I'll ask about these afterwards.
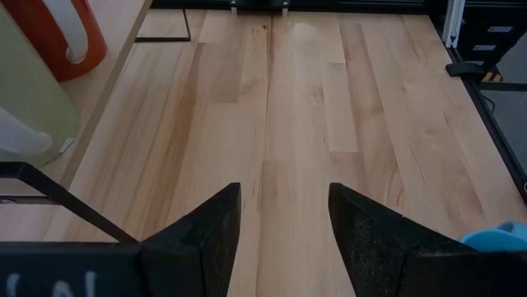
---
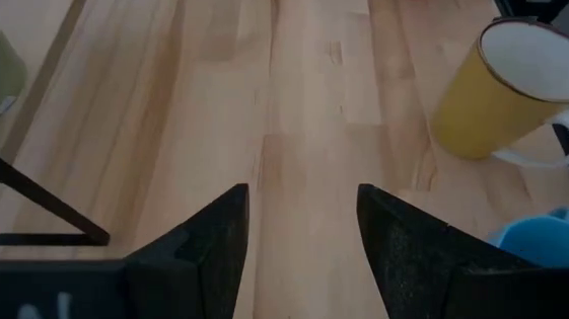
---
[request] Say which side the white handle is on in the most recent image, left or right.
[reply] Right
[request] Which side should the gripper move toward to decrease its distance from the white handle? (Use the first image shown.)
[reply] Left
